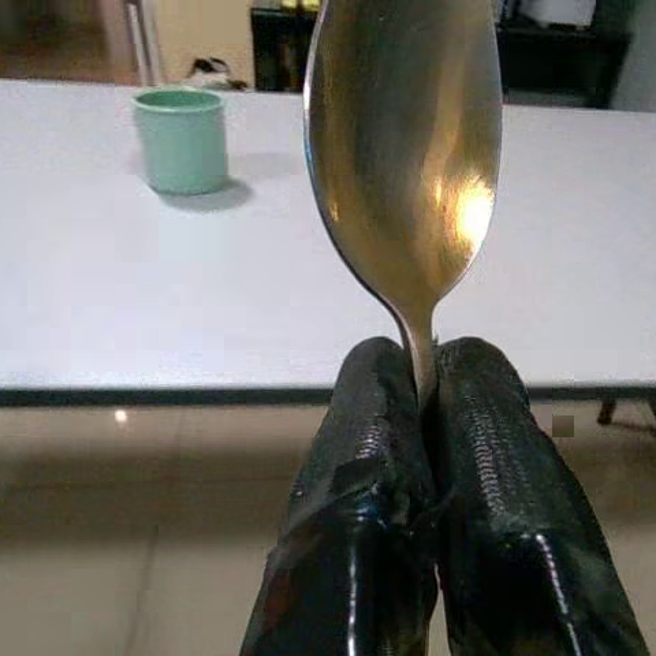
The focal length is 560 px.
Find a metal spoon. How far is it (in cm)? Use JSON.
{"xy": [402, 85], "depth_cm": 10.2}
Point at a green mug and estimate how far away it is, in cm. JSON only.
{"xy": [181, 122], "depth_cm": 47.2}
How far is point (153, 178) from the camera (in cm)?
49.1
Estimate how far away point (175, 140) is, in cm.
47.7
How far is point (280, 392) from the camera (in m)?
0.290
